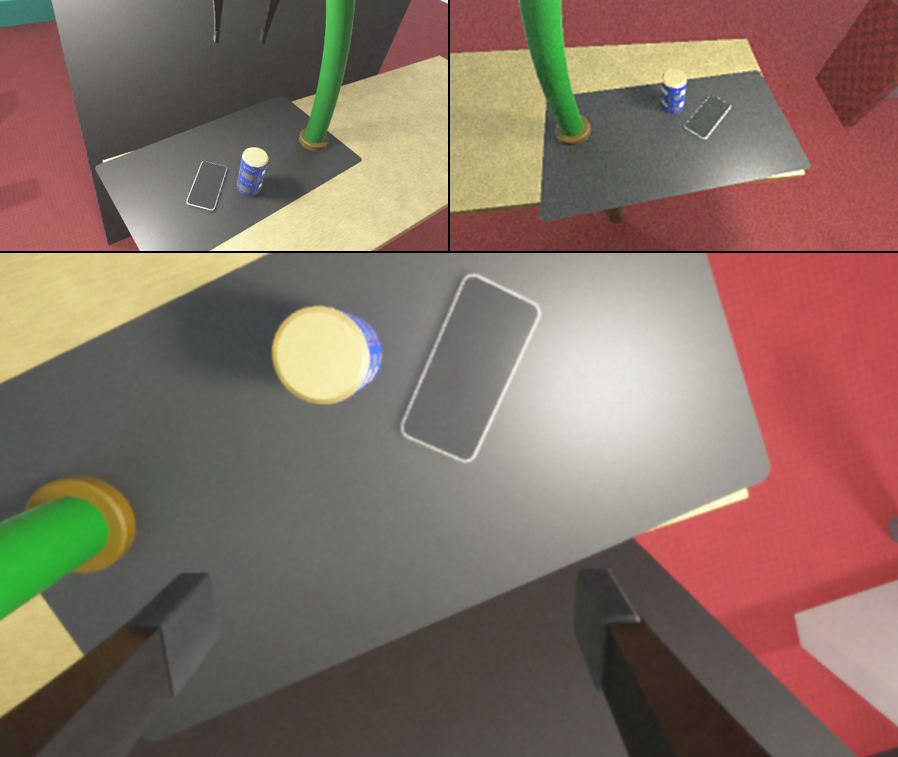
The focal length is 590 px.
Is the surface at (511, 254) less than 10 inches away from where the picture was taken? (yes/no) No
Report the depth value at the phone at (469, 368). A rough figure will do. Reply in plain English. Its depth is about 20 inches.
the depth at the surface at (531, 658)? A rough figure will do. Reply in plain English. Roughly 36 inches from the viewpoint.
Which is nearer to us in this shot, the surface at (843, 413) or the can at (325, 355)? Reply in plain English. The can at (325, 355) sits closer.
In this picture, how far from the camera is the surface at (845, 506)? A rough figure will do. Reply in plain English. That's 58 inches.
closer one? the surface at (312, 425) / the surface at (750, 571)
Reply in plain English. Should be the surface at (312, 425).
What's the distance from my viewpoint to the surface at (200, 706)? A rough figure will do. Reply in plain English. Estimated at 24 inches.
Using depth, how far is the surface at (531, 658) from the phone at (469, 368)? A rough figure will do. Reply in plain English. It's about 21 inches.
